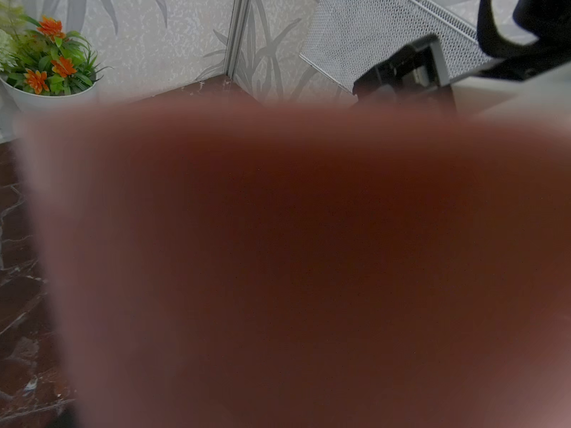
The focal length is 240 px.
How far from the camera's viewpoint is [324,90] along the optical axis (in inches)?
27.86

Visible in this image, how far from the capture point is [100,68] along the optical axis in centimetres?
48.0

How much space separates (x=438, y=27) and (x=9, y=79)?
29.80 inches

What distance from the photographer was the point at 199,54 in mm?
682

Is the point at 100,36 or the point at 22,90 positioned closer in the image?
the point at 22,90

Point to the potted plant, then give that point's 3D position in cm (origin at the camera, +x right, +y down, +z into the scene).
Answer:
[43, 70], at (-36.4, -20.2, 32.9)

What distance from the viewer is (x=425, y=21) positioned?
1.682 feet

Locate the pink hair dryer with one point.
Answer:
[295, 259]

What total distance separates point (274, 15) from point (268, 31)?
4.1 centimetres

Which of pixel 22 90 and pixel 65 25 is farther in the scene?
pixel 65 25

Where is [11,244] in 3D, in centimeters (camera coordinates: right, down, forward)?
(-40.0, 4.2, 31.7)

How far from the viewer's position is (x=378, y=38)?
0.574m

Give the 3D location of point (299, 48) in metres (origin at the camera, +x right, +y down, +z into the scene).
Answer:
(0.036, -0.439, 0.683)

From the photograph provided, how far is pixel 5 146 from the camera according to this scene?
382 mm

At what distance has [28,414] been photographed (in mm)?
246

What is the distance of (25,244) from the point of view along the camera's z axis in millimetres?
323

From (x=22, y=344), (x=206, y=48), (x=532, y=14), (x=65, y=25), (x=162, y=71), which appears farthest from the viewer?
(x=206, y=48)

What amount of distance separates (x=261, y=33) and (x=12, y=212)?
28.26 inches

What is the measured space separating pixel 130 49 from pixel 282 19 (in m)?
0.404
